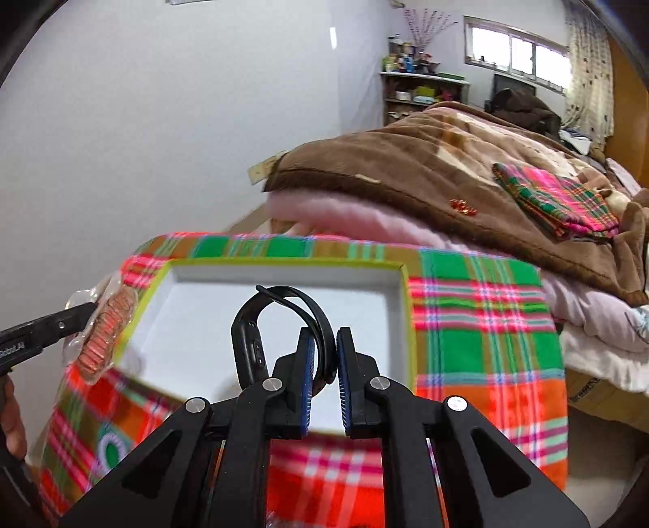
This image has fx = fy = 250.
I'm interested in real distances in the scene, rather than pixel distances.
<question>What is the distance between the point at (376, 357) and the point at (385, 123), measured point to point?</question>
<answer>That's roughly 89.4 inches.</answer>
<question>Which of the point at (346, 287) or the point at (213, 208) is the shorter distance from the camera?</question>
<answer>That's the point at (346, 287).</answer>
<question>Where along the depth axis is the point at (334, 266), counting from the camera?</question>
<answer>Somewhere near 9.5 inches.</answer>
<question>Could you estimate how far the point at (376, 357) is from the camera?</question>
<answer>About 7.7 inches from the camera.</answer>
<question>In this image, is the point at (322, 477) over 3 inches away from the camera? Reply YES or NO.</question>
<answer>YES</answer>
